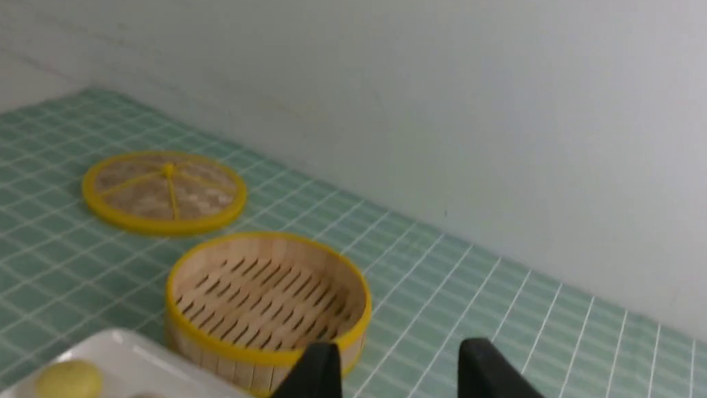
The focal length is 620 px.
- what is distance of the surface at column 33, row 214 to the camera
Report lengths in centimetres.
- 69.6 cm
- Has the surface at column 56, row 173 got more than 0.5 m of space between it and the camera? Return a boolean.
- true
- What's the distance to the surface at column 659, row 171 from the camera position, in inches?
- 27.0 in
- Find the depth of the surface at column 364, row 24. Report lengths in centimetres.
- 76.2 cm
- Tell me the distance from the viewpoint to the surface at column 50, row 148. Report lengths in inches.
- 32.5 in
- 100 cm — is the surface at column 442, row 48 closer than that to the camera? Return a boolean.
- true
